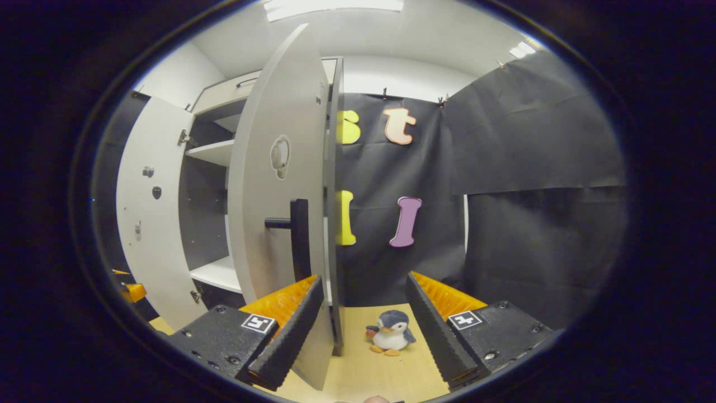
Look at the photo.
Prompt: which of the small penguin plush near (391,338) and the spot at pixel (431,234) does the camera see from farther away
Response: The spot at pixel (431,234).

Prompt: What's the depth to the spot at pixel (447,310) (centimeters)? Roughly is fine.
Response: 8 cm.

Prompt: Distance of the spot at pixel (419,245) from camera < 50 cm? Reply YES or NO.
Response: NO.

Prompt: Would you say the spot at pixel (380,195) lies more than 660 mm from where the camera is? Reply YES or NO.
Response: YES.

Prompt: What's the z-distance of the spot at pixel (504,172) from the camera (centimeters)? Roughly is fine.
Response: 51 cm.

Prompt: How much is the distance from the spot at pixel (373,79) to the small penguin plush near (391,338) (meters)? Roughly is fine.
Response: 1.61 m.

